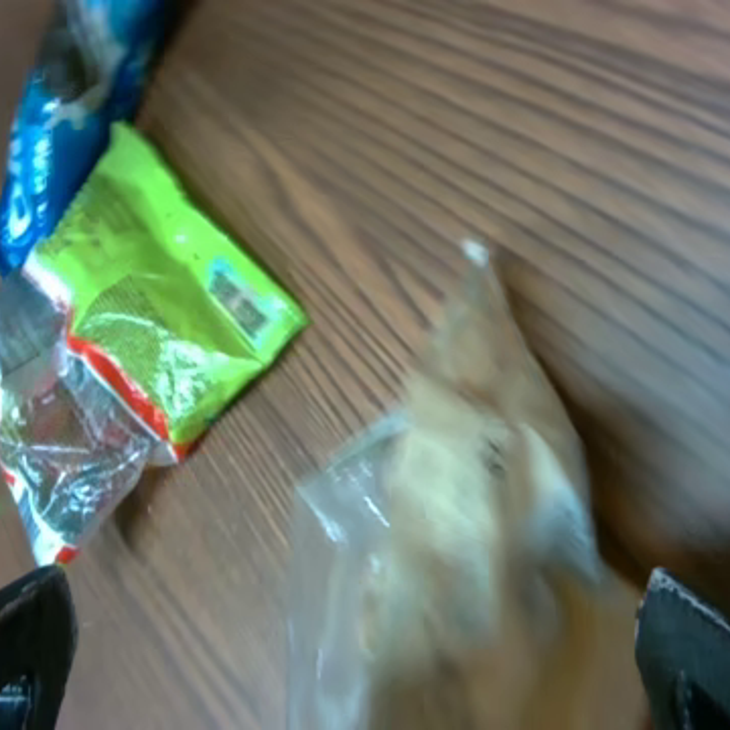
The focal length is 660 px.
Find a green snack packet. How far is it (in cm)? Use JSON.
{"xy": [185, 321], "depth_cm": 25.7}
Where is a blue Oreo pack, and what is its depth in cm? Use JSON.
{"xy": [82, 94], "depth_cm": 29.1}
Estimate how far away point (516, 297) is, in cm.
19.3
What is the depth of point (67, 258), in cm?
27.6
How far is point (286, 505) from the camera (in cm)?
24.6
